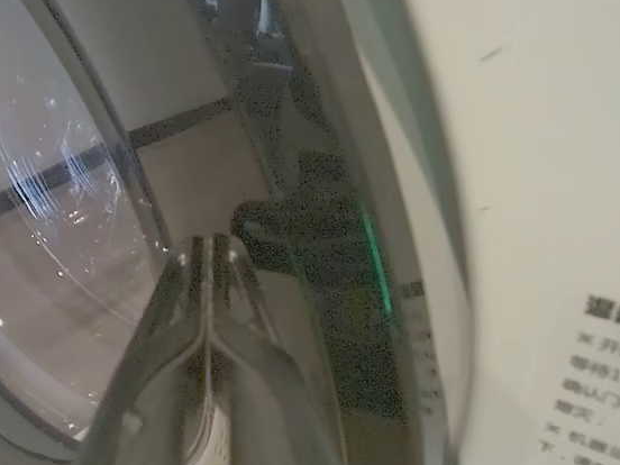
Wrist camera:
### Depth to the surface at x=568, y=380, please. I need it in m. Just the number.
0.110

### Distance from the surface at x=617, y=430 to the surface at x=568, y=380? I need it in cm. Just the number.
1.2

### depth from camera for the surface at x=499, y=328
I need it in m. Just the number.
0.112

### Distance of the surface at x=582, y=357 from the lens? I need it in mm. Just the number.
106

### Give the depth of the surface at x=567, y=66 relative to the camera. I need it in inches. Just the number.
3.2

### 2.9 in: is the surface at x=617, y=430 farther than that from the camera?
Yes

